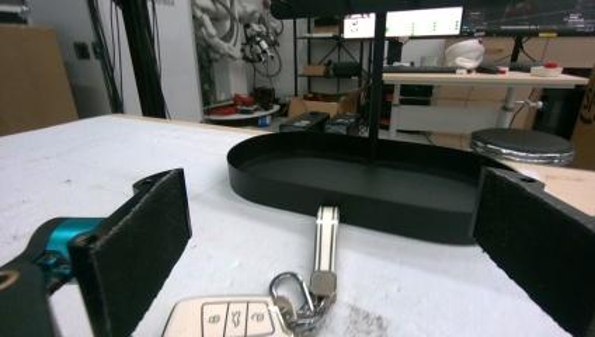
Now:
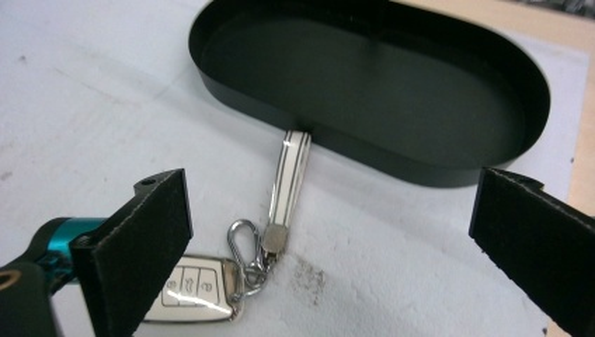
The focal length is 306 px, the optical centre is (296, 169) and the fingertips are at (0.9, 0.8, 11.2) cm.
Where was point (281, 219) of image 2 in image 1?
[326, 267]
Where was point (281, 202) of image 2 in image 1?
[324, 256]
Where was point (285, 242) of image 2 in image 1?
[334, 288]
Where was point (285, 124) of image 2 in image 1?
[312, 209]
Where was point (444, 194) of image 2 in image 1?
[474, 250]
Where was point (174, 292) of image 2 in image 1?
[218, 326]
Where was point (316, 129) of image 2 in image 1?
[344, 203]
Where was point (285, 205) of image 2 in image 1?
[328, 258]
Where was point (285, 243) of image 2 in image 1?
[334, 290]
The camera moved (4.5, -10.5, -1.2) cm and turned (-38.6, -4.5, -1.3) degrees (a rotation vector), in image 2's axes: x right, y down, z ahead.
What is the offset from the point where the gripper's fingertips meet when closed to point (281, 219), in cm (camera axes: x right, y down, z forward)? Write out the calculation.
In image 1: (326, 267)
Lens distortion: small
Corrected for the turn = (326, 267) rotated by (38.6, 4.5, 1.3) degrees = (352, 53)
Parallax in y = 53 - 219 = -166 px
Pixels from centre = 53 - 169 = -116 px
Depth = (focal length * move down - pixels from centre * move ahead) / parallax = (306 * (-10.5) - (-116) * (-1.2)) / (-166) = (-3213 - 139.2) / (-166) = -3352.2 / (-166) = 20.2 cm
Right of the camera = (x - centre x) * depth / focal length = (281 - 296) * 20.2 / 306 = -1.0 cm
Down from the camera = (y - centre y) * depth / focal length = (219 - 169) * 20.2 / 306 = 3.3 cm
From the fingertips = (right, down, depth) - fingertips = (-1.0, 3.3, 20.2) - (0.9, 0.8, 11.2) = (-1.9, 2.5, 9.0) cm
Would the fingertips close on that exact spot? no
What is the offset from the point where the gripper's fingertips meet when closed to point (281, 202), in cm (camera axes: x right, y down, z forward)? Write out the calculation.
In image 1: (324, 256)
Lens distortion: small
Corrected for the turn = (324, 256) rotated by (38.6, 4.5, 1.3) degrees = (352, 41)
Parallax in y = 41 - 202 = -161 px
Pixels from centre = 41 - 169 = -128 px
Depth = (focal length * move down - pixels from centre * move ahead) / parallax = (306 * (-10.5) - (-128) * (-1.2)) / (-161) = (-3213 - 153.6) / (-161) = -3366.6 / (-161) = 20.9 cm
Right of the camera = (x - centre x) * depth / focal length = (281 - 296) * 20.9 / 306 = -1.0 cm
Down from the camera = (y - centre y) * depth / focal length = (202 - 169) * 20.9 / 306 = 2.3 cm
From the fingertips = (right, down, depth) - fingertips = (-1.0, 2.3, 20.9) - (0.9, 0.8, 11.2) = (-1.9, 1.5, 9.7) cm
Would the fingertips close on that exact spot? no
